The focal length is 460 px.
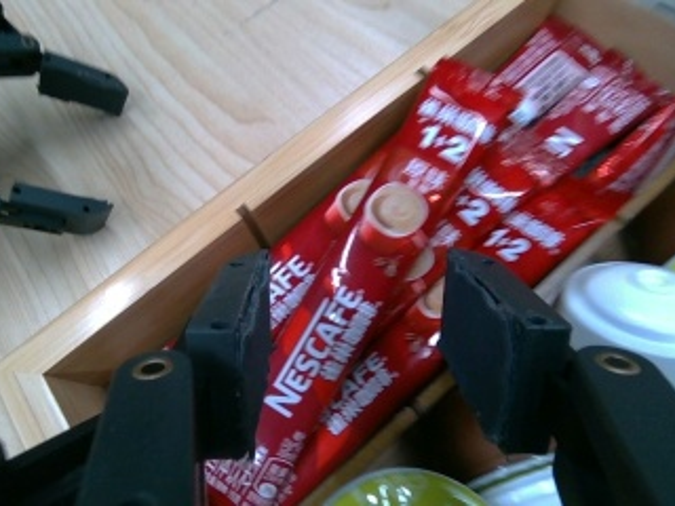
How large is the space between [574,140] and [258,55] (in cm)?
17.5

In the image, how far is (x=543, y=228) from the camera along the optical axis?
12.4cm

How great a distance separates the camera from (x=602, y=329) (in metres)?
0.110

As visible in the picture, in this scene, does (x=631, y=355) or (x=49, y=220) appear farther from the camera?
(x=49, y=220)

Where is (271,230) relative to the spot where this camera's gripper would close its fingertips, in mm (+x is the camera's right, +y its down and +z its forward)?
(-25, -13, 26)

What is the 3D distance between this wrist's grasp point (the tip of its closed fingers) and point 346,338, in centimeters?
1.9

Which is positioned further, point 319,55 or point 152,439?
point 319,55

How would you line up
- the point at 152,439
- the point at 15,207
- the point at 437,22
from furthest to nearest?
the point at 437,22 > the point at 15,207 > the point at 152,439

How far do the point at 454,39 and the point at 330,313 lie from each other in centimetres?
9.5

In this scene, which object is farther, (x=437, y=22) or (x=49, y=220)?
(x=437, y=22)

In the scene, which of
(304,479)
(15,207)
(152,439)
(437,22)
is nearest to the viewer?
(152,439)

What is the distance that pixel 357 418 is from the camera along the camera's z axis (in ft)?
0.402

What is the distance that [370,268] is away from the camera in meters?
0.122

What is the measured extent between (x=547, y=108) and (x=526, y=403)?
123 mm

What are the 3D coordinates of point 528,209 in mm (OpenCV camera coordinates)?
(53, -12, 129)

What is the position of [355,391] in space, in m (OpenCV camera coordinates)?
(0.005, 0.037, 0.124)

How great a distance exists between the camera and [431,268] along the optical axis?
13.0 centimetres

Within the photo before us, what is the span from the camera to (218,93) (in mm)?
245

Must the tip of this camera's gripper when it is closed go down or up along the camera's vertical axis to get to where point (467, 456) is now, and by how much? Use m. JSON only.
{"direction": "down", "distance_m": 0.045}

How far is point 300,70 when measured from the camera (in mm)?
245

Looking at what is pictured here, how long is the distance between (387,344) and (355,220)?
0.115ft

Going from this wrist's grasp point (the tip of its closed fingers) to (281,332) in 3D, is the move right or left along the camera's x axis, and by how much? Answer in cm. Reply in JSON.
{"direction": "left", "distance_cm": 2.0}

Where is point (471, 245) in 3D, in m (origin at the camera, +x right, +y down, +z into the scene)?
(0.038, -0.002, 0.131)

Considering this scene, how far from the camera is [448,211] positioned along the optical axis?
0.432ft

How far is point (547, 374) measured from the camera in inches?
2.74

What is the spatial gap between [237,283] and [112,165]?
187 mm

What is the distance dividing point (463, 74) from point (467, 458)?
10.4 cm
